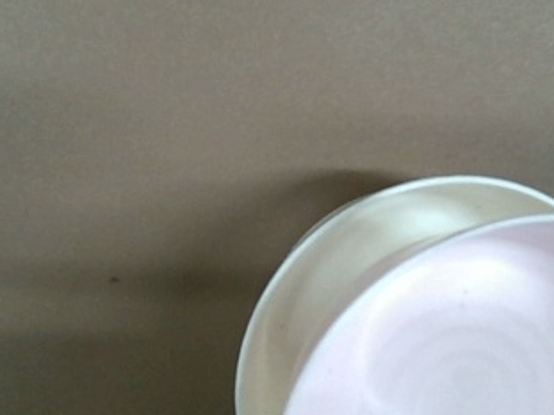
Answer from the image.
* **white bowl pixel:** (337,269)
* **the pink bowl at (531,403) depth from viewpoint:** 19.1 centimeters
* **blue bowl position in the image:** Not visible
